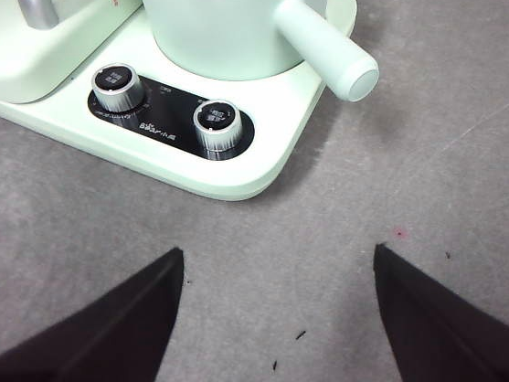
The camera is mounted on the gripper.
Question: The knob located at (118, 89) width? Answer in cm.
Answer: Just about 3.4 cm.

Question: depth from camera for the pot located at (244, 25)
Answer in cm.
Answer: Roughly 29.1 cm from the viewpoint.

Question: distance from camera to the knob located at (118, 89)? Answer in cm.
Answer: Somewhere near 30.6 cm.

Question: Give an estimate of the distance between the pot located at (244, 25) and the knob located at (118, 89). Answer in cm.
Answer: My estimate is 10.5 cm.

